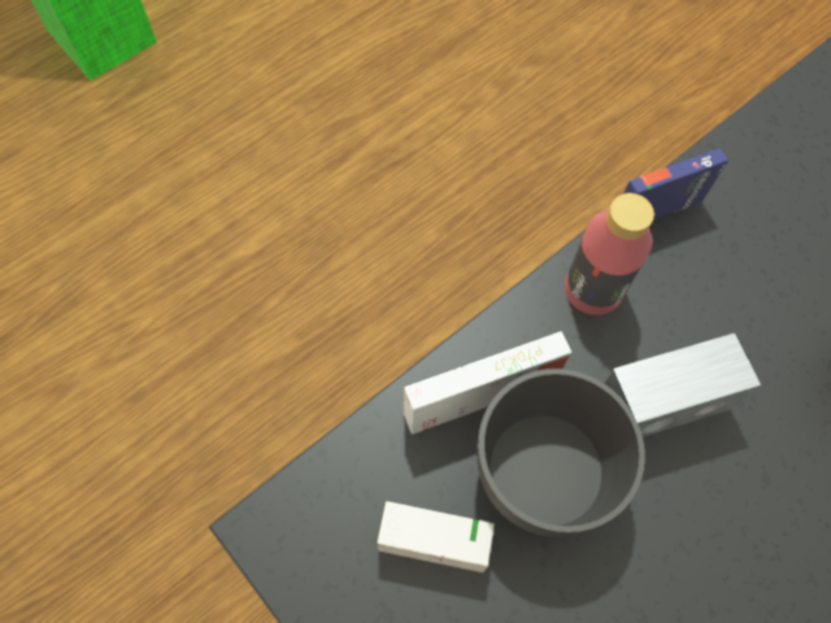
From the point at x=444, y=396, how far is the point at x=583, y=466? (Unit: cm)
Around 12.7 centimeters
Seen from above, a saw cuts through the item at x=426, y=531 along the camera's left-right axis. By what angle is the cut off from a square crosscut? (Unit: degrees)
Around 81°
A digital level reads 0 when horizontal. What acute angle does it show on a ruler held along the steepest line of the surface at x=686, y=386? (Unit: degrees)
Around 0°
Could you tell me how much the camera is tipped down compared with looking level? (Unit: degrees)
Around 66°
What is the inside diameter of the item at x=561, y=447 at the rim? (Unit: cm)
Around 10.5 centimeters
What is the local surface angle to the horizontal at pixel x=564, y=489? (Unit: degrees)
Around 0°
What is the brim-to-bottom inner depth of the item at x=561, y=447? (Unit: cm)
Around 6.5 centimeters
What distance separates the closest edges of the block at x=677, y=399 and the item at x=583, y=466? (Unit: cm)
Around 0.5 centimeters
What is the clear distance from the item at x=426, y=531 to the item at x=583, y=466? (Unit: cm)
Around 0.9 centimeters
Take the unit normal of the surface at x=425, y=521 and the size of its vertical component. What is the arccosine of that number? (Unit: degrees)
Around 0°
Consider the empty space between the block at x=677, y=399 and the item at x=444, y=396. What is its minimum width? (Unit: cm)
Around 3.3 centimeters
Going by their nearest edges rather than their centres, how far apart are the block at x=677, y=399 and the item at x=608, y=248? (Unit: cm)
Around 6.3 centimeters
